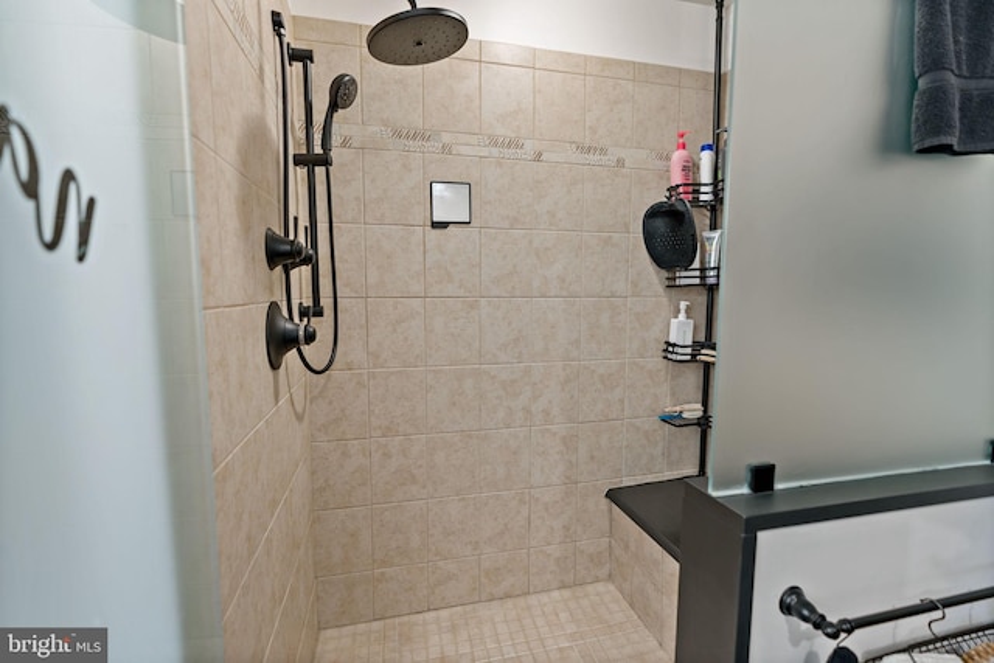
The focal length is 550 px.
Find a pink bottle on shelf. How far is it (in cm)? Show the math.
Position in the image: (682, 168)
Opposite edges: (681, 132), (682, 197)
Apparent size = √((682 - 681)² + (197 - 132)²) = 65 px
Physical size ≈ 20.7 cm
Depth = focal length · physical size / apparent size = 550 · 20.7 / 65 = 175.2 cm
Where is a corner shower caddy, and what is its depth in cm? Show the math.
Position in the image: (702, 275)
Opposite edges: (698, 475), (716, 0)
Apparent size = √((716 - 698)² + (475 - 0)²) = 475 px
Physical size ≈ 152.6 cm
Depth = focal length · physical size / apparent size = 550 · 152.6 / 475 = 176.7 cm
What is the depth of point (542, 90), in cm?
165.5
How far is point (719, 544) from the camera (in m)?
0.945
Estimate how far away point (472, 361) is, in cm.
167.7
